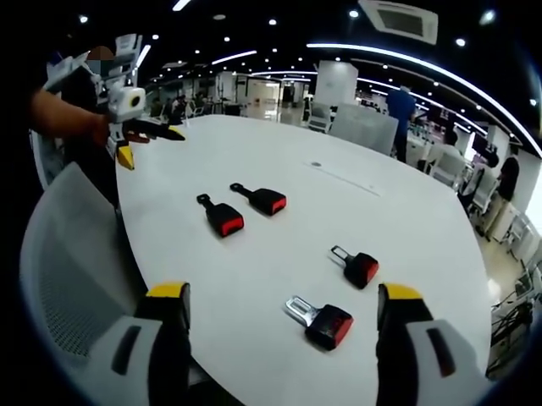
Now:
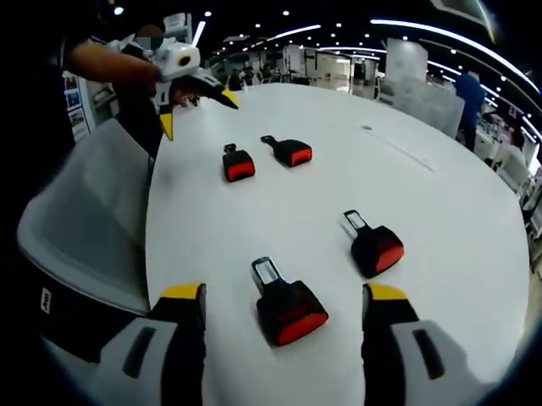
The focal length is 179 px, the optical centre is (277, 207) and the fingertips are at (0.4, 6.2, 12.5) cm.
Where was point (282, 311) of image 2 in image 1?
[327, 326]
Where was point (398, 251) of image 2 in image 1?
[375, 267]
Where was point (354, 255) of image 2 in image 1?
[347, 277]
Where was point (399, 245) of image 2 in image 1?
[374, 263]
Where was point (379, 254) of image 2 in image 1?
[366, 272]
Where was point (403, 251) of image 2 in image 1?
[378, 266]
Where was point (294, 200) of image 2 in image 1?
[286, 246]
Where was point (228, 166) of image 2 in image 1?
[220, 223]
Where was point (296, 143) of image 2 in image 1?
[270, 192]
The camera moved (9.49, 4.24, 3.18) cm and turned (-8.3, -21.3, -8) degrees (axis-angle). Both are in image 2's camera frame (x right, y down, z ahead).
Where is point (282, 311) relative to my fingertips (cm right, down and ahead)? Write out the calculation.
Same point in image 1: (327, 326)
Lens distortion: too large to triangulate
Estimated depth: about 11.9 cm
Right of the camera: about 0.4 cm
Down from the camera: about 7.8 cm
Offset = (right, down, depth) - fingertips = (0.4, 7.8, 11.9) - (0.4, 6.2, 12.5) = (0.0, 1.6, -0.6) cm
Would the fingertips close on that exact spot? maybe
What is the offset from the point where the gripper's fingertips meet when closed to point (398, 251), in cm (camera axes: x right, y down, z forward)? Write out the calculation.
Same point in image 1: (375, 267)
Lens distortion: large, but it has little effect on this depth
Corrected for the turn = (375, 267) rotated by (8.3, 21.3, 8) degrees = (468, 276)
Shift in x = 468 - 398 = 70 px
Pixels from centre = 468 - 277 = 191 px
Depth = (focal length * move right - pixels from centre * move ahead) / shift = (179 * 9.49 - 191 * 3.18) / 70 = (1698.71 - 607.38) / 70 = 1091.33 / 70 = 15.6 cm
Right of the camera: about 13.0 cm
Down from the camera: about 4.7 cm
Offset = (right, down, depth) - fingertips = (13.0, 4.7, 15.6) - (0.4, 6.2, 12.5) = (12.6, -1.5, 3.1) cm
Would the fingertips close on that exact spot? no
